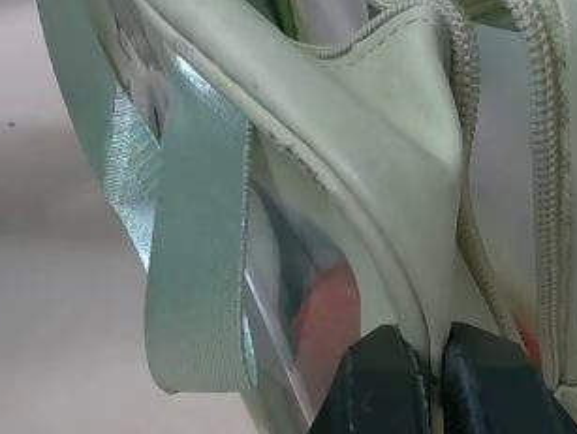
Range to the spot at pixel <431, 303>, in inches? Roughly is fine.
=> 4 in.
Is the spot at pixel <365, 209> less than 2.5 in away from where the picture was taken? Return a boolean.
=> False
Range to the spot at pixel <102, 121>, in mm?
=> 210 mm.
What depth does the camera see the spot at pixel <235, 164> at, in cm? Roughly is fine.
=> 12 cm.
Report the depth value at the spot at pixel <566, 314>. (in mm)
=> 112 mm.
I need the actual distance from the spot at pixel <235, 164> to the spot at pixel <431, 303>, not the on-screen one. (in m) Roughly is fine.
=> 0.04 m.
